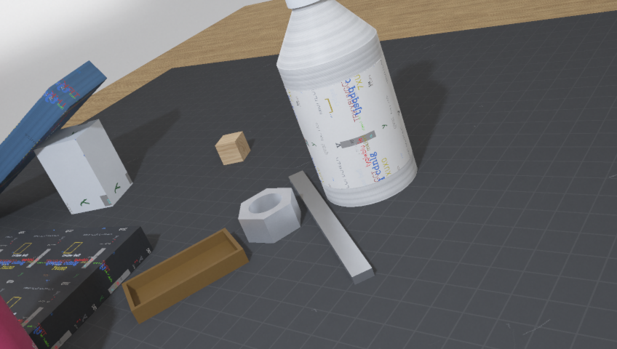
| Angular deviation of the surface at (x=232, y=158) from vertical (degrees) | 0 |
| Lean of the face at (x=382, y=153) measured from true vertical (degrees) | 0 |
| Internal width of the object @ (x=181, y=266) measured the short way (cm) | 3.5 |
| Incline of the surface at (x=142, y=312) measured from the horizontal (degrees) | 90 |
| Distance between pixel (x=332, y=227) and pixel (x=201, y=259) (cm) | 9.7 |
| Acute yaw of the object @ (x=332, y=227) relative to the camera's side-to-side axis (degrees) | 74 |
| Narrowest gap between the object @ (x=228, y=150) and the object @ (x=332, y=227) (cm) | 8.7 |
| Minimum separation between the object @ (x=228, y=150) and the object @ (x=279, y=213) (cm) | 11.9 |
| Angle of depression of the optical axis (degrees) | 25 |
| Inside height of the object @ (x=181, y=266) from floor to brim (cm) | 0.8 |
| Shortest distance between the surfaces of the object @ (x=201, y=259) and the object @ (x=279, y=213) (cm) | 0.9 |
